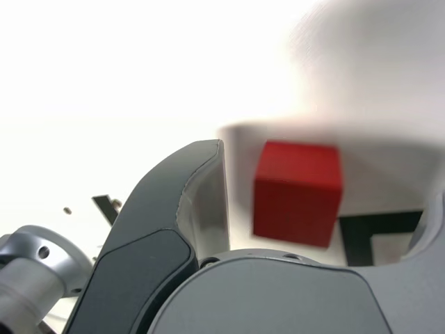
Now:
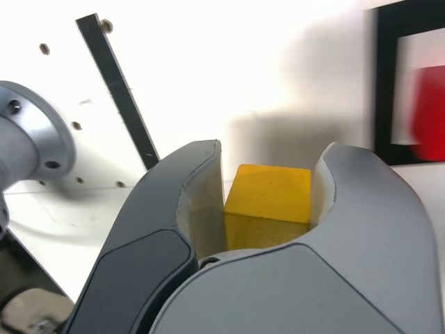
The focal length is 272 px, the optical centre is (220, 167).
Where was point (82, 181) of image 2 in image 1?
hidden
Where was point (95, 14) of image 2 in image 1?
[107, 195]
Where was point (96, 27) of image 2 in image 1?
[109, 204]
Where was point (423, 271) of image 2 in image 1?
out of view
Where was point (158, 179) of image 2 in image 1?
on the gripper
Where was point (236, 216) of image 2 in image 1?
moved
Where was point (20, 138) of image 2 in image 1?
[48, 278]
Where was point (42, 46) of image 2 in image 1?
[65, 209]
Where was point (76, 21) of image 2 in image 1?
[92, 198]
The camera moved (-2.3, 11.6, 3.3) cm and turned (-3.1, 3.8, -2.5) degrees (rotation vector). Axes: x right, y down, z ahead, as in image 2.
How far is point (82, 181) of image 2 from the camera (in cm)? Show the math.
Same point in image 1: hidden, so can't triangulate
Estimated depth ~ 29.4 cm
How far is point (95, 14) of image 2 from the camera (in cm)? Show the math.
Same point in image 1: (107, 195)
Lens distortion: small
With the camera's turn undone = (107, 195) rotated by (3.1, -3.8, 2.5) degrees = (85, 175)
Disparity in y = 175 - 14 = 161 px
Pixels from centre = 175 - 167 = 8 px
Depth = (focal length * move down - pixels from centre * move ahead) / disparity = (272 * 11.6 - 8 * 3.3) / 161 = (3155.2 - 26.4) / 161 = 3128.8 / 161 = 19.4 cm
